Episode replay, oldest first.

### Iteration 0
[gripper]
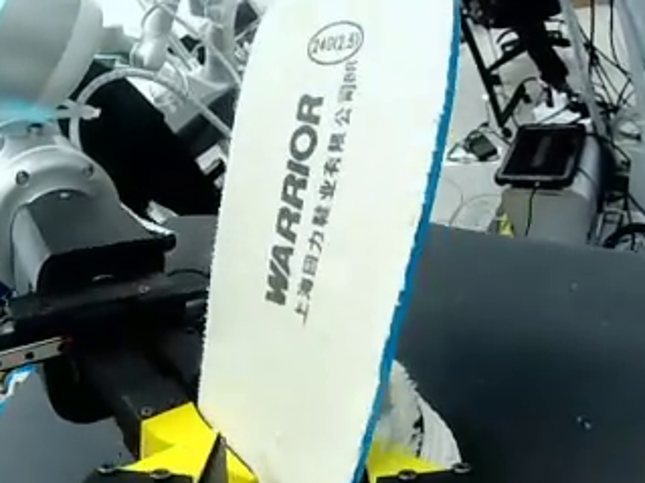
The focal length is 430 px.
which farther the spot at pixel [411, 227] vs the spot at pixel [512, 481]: spot at pixel [512, 481]

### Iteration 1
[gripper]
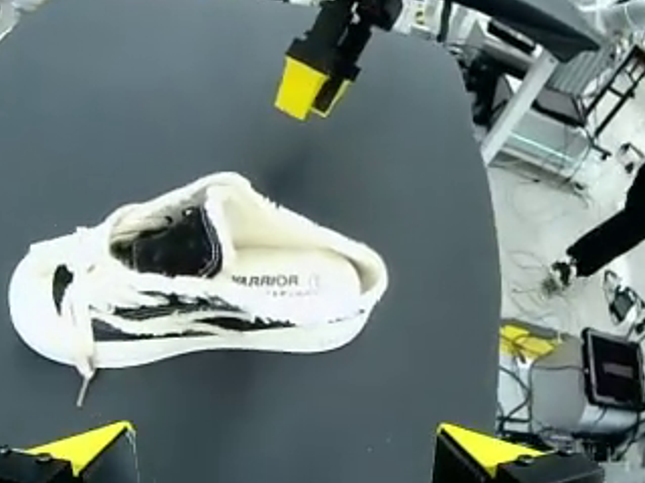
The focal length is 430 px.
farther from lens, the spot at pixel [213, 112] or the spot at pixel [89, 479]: spot at pixel [213, 112]
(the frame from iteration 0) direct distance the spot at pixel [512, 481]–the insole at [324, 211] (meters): 0.129
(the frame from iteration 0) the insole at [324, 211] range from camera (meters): 0.111
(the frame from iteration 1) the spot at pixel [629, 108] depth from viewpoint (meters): 2.698
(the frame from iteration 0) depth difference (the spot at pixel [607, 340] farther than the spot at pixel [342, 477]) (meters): 0.071
